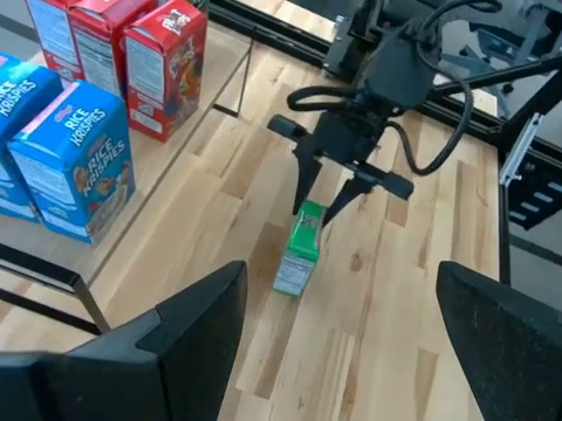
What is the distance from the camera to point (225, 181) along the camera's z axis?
60.0cm

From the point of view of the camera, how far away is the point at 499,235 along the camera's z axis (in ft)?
2.206

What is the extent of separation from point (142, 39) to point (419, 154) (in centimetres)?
56.5

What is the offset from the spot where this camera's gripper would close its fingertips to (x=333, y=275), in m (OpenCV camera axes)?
(0.058, 0.076, 0.449)

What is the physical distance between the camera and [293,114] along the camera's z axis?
0.709 meters

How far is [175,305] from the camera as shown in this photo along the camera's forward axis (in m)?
0.077

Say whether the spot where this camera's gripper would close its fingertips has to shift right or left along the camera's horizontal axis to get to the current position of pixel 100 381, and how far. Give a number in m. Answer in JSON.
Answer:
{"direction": "left", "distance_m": 0.041}

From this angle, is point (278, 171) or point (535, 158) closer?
point (278, 171)

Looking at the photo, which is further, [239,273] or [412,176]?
[412,176]

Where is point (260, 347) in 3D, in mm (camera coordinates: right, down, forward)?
(-25, 175, 484)

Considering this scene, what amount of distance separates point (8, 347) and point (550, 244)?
2.291 meters

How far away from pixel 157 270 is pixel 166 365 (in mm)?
470

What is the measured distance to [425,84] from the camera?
1.097ft

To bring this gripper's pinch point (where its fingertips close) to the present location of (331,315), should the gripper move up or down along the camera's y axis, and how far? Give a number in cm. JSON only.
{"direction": "down", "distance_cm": 12.7}

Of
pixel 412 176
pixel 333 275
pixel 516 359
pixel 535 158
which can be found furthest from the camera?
pixel 535 158

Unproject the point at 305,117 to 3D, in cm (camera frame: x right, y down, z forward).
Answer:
(4.6, -17.4, 71.1)

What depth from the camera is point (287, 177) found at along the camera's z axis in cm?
63.2

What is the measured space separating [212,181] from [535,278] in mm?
1839

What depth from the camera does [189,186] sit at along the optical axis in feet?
1.909

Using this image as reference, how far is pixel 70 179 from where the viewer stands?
26.8cm

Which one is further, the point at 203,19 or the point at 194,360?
the point at 203,19

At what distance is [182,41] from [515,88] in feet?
9.342

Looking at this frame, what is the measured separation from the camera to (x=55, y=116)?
0.267m

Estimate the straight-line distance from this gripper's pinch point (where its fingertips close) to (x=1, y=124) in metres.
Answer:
0.263

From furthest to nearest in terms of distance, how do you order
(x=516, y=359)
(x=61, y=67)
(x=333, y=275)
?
1. (x=333, y=275)
2. (x=61, y=67)
3. (x=516, y=359)

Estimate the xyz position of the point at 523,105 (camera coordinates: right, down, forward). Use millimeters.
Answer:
(492, -213, 726)

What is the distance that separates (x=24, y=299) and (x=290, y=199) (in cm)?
36.7
